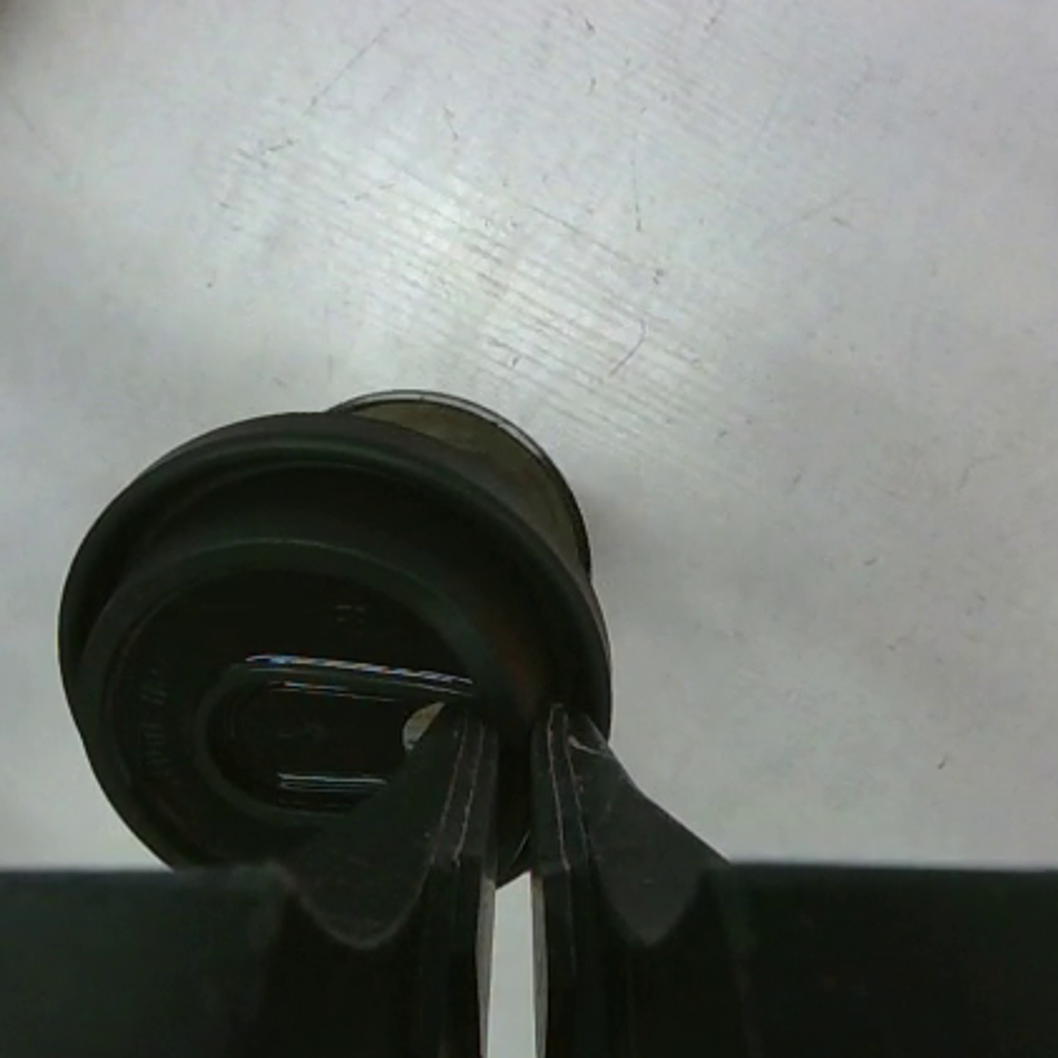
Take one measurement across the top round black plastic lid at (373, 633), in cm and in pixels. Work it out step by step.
Physical size ~ 8.2 cm
Endpoints: (61, 633), (604, 633)
Apparent size = 604 - 61 = 543 px
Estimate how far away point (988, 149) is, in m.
0.307
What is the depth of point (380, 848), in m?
0.082
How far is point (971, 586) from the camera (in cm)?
32.2
